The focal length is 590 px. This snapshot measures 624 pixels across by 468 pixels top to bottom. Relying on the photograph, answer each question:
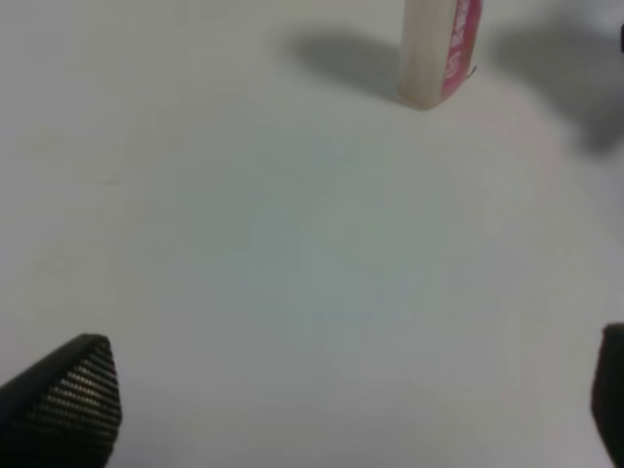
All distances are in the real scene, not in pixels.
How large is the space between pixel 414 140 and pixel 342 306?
158mm

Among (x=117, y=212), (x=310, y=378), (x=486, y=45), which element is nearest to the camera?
(x=310, y=378)

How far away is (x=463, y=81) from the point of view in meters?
0.49

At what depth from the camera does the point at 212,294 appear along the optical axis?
371 millimetres

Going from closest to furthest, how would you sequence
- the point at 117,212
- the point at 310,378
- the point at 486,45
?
the point at 310,378 < the point at 117,212 < the point at 486,45

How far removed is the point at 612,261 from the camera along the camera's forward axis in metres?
0.37

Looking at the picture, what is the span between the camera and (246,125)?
0.47 m

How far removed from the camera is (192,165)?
1.467ft

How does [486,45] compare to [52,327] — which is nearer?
[52,327]

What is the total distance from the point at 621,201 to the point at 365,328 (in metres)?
0.20

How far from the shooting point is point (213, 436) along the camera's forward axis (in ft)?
1.03

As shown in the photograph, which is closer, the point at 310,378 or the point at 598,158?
the point at 310,378

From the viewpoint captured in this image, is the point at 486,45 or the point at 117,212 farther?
the point at 486,45

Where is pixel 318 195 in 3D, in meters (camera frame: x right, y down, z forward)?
(0.005, -0.025, 0.420)

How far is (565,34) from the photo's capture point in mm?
528

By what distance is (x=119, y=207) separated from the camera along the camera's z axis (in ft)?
1.39

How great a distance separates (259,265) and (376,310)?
0.08m

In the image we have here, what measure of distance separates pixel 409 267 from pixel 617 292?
0.401ft

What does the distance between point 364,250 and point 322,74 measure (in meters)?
0.19

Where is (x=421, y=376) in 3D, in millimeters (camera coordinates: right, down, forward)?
(61, 81, 328)

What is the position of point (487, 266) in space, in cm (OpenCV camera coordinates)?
(11.0, 2.3, 37.4)

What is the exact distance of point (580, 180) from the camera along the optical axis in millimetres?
416

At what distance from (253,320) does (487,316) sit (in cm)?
13.9
